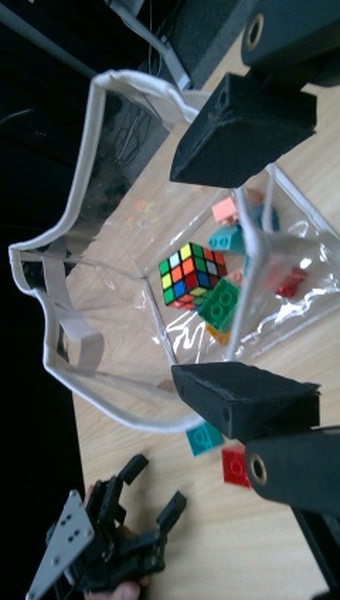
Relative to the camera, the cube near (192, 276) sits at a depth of 12.9 in.
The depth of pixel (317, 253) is 11.4 in.
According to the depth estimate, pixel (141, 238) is 19.9 in from the camera.
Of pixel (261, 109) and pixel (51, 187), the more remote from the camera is pixel (51, 187).
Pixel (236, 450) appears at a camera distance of 11.9 in.
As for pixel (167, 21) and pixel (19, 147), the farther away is pixel (167, 21).
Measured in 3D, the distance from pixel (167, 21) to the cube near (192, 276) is 79.6 in.
